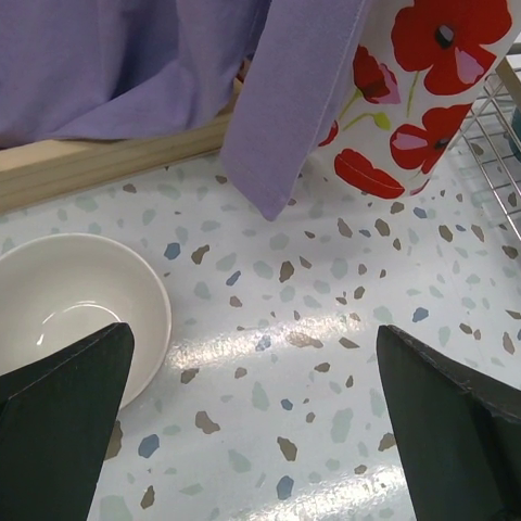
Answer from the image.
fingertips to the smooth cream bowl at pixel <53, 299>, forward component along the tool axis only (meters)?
0.099 meters

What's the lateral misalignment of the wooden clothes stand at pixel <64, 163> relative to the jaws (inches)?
5.5 inches left

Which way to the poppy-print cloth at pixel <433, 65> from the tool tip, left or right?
Right

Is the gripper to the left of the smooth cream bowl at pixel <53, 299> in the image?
No

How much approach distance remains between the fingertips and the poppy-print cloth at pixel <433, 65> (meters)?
0.144 meters

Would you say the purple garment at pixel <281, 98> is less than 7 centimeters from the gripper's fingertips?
No

